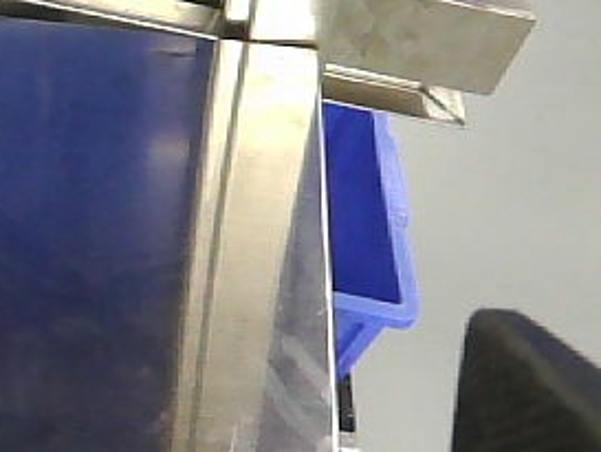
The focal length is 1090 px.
delta depth point <483, 151> vs point <593, 442>?
1.512m

If you stretched a string from point <593, 442> straight to point <181, 133>, how long would it be?
0.476m

Checking: how far is point <181, 133> from my camera right now?
0.560m

Give me the range from the camera to point <29, 364>.
0.453m

What distance separates point <346, 76> from the camera?
0.721m

the depth at point <247, 356>?
0.477m

